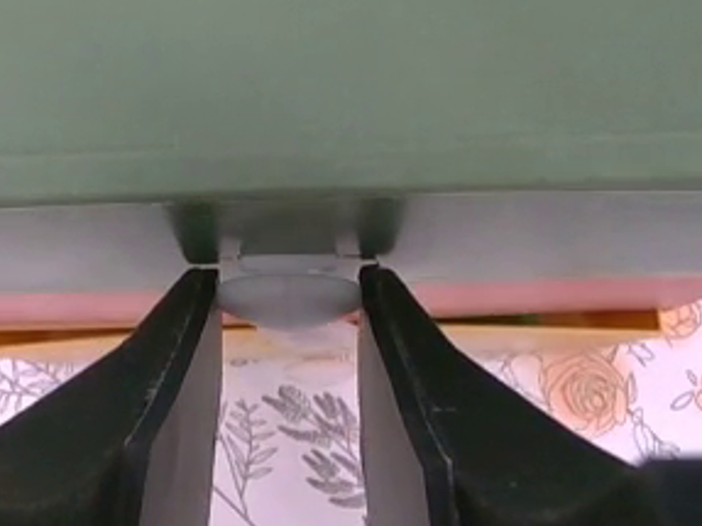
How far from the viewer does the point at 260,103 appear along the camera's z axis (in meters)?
0.110

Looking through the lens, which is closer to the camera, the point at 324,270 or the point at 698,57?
the point at 698,57

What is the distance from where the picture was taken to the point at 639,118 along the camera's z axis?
0.361 ft

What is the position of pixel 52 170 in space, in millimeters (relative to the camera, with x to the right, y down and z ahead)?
(-34, -11, 109)

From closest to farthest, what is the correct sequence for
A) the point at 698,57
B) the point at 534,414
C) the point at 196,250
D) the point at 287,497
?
the point at 534,414 → the point at 698,57 → the point at 196,250 → the point at 287,497

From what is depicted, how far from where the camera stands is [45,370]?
32.2cm

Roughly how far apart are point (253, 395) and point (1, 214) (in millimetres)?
216

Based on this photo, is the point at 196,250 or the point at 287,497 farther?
the point at 287,497

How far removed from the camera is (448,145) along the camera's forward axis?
0.109 meters

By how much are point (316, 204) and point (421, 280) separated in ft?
0.205

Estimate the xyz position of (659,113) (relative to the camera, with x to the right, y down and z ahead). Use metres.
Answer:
(0.035, -0.017, 0.110)

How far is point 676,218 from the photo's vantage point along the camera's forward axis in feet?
0.414

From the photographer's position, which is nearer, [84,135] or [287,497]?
[84,135]

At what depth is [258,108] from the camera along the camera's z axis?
0.110 meters

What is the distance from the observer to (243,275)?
0.138m

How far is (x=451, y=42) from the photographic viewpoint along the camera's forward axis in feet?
0.364

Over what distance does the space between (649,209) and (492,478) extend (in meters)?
0.057

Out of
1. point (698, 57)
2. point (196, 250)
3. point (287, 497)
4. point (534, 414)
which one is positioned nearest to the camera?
point (534, 414)

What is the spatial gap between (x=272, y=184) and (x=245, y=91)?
0.012m

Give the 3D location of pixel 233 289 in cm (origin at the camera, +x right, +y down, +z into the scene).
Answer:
(-1.7, 0.4, 13.9)

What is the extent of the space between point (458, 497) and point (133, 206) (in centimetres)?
5.9

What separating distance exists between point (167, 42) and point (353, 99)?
0.076 feet

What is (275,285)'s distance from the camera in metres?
0.138
